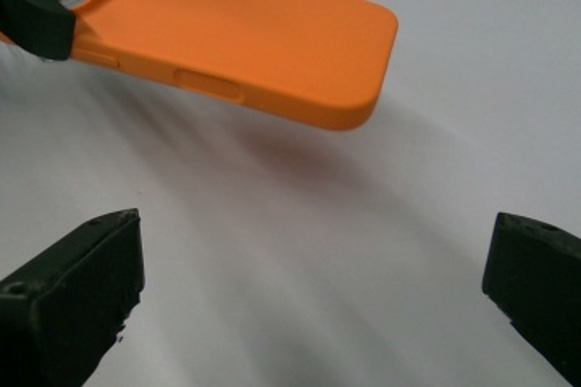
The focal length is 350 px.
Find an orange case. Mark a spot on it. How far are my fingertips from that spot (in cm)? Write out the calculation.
Where the fingertips would meet: at (305, 213), depth ≈ 11.2 cm
Orange case: at (288, 57), depth ≈ 11.7 cm
Ahead = object depth - fingertip depth = 11.7 - 11.2 = 0.5 cm
Right of the fingertips ≈ -0.5 cm
Down from the fingertips ≈ -5.2 cm
Total distance = √(ahead² + right² + down²) = √(0.5² + (-0.5)² + (-5.2)²) = 5.2 cm
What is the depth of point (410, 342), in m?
0.132
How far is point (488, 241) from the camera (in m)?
0.153
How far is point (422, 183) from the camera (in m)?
0.174
